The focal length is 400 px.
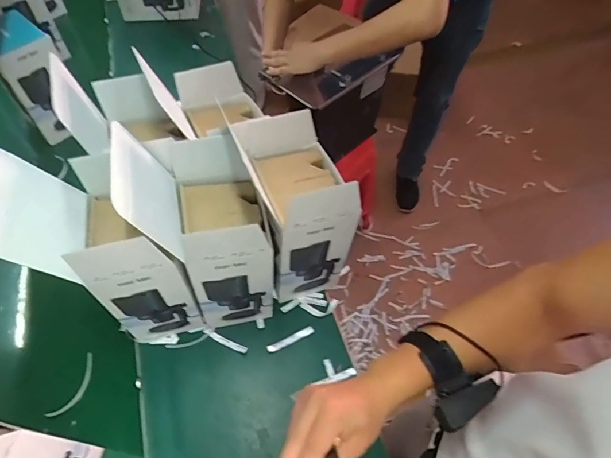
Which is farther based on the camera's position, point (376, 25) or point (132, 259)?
point (376, 25)

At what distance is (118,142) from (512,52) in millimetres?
2321

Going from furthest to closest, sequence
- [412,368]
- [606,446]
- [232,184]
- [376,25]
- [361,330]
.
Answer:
[361,330] → [376,25] → [232,184] → [412,368] → [606,446]

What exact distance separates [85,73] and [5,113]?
54.2 cm

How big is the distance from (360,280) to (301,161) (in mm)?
1052

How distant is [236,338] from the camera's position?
678 mm

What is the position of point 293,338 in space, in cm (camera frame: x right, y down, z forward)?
(-2.3, 18.9, 68.9)

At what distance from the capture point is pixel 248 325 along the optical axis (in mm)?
701

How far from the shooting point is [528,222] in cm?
173.7

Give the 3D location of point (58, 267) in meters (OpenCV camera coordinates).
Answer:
(-0.286, 0.044, 0.437)

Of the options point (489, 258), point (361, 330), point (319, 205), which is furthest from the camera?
point (489, 258)

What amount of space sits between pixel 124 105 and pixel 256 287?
35.2cm

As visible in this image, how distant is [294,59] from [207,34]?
354mm

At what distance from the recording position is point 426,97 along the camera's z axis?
136.2 cm

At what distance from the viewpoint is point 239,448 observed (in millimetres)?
586

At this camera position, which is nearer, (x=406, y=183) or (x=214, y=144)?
(x=214, y=144)

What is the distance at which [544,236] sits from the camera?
5.792 feet

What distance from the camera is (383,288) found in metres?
1.592

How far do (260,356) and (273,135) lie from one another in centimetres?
36.5

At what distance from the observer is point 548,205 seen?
68.60 inches

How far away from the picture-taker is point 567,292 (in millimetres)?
422

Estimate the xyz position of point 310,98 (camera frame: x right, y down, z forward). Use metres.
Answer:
(0.010, -0.337, 1.033)

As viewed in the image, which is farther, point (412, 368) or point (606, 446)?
point (412, 368)
